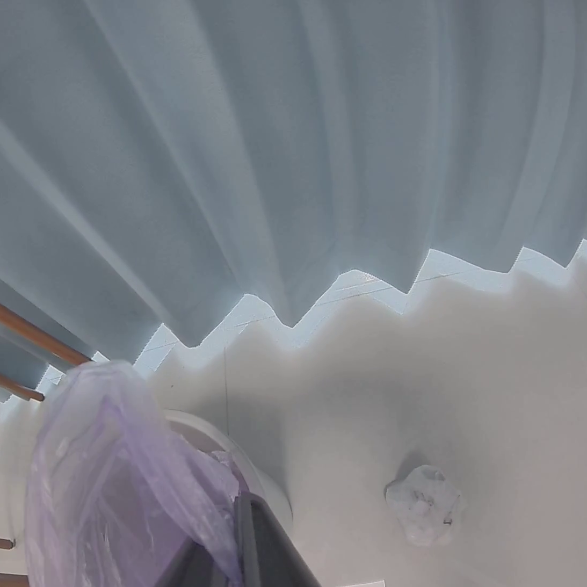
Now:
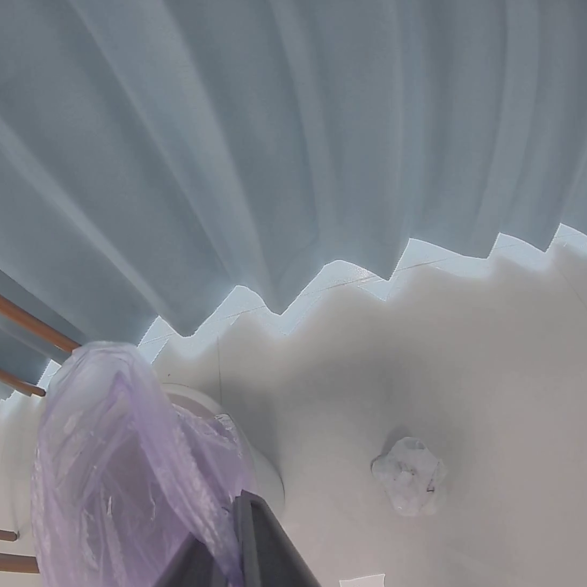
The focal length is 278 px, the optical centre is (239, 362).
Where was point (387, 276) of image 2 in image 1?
[405, 289]
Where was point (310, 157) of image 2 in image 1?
[330, 159]
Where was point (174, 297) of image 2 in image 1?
[179, 305]
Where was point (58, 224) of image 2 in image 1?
[56, 225]
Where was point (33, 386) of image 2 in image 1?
[31, 391]
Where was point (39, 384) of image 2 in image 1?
[38, 388]
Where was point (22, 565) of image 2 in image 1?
[15, 584]
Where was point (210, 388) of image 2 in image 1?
[215, 404]
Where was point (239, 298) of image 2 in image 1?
[248, 307]
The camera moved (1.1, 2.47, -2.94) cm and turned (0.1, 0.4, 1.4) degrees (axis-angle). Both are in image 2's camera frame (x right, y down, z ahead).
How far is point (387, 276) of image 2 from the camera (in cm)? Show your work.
Match in image 1: (405, 289)
Lens distortion: too large to triangulate
Depth ≈ 48.2 cm
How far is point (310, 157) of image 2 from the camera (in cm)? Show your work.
Match in image 1: (330, 159)
Lens distortion: too large to triangulate
Depth ≈ 35.2 cm
